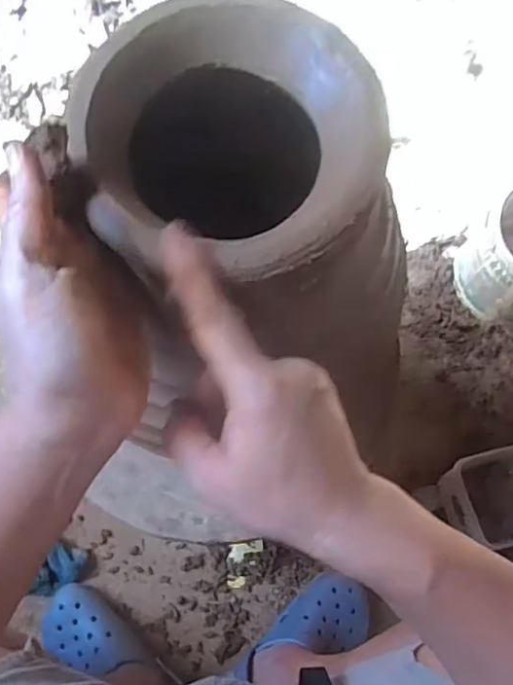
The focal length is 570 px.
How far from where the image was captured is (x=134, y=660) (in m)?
0.658

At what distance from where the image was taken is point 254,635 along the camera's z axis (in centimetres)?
74.6

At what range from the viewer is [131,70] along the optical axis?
14.21 inches

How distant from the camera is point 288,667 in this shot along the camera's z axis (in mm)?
619

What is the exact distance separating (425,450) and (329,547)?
0.643 m

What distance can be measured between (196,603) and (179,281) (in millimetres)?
615

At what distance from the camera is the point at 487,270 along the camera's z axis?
2.990 feet

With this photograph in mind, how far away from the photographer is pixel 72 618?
686 mm

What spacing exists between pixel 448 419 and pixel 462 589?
0.644m

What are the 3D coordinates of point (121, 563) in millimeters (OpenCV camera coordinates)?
(-198, 326, 769)

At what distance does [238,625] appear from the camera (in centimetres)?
75.0

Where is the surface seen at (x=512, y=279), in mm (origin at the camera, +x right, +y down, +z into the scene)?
(354, -68, 886)

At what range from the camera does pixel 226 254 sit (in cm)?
30.9

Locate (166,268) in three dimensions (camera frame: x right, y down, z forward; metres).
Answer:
(-0.045, -0.031, 0.295)

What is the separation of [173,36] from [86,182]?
0.106 metres

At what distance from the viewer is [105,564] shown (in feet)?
2.515
